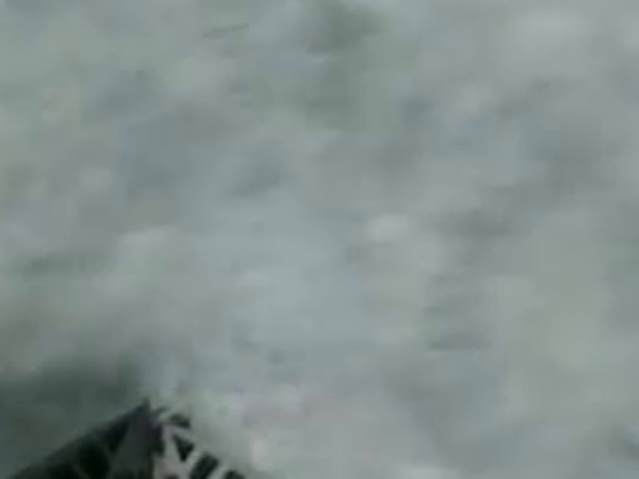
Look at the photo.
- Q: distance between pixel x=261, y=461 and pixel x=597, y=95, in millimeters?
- 59 mm
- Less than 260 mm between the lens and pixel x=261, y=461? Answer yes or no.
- yes
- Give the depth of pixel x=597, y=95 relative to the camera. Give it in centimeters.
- 13.2 cm
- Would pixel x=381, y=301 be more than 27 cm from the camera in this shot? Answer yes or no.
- no
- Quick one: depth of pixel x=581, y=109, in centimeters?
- 13.2 cm
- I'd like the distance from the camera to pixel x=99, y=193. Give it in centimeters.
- 13.2 cm
